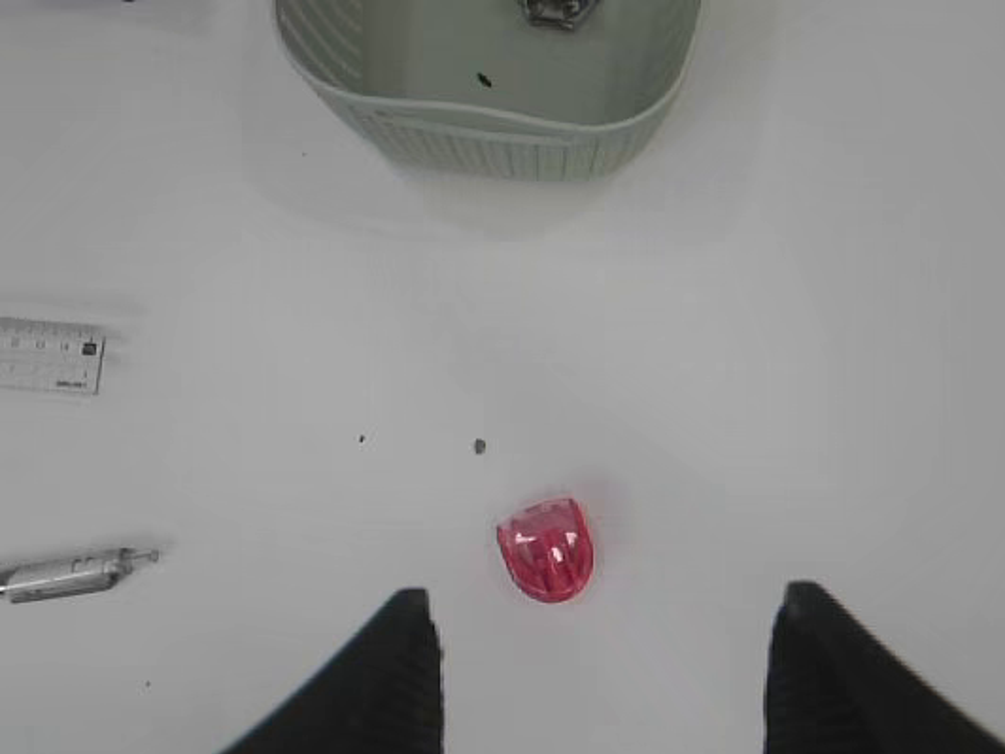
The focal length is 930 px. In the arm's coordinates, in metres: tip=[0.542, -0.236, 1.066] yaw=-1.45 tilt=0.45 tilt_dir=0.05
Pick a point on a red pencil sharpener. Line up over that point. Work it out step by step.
Red pencil sharpener: pixel (550, 552)
Going straight down, the gripper lands at: (565, 490)
Offset right in the image ~ -0.006 m
Offset up in the image ~ -0.024 m
Image right, in the arm's axes = (cos(yaw), sin(yaw)) = (cos(-1.45), sin(-1.45)) = (0.121, -0.993)
Image up, in the arm's axes = (-sin(yaw), cos(yaw)) = (0.993, 0.121)
Move = offset right * image right + offset up * image up = -0.006 * (0.121, -0.993) + (-0.024) * (0.993, 0.121) = (-0.025, 0.003) m
Target = tip + move = (0.542, -0.236) + (-0.025, 0.003) = (0.517, -0.233) m
Distance to move = sqrt((-0.025)**2 + 0.003**2) = 0.025 m
Lined up to begin with (within 0.02 m)? 0.025 >= 0.02, so no
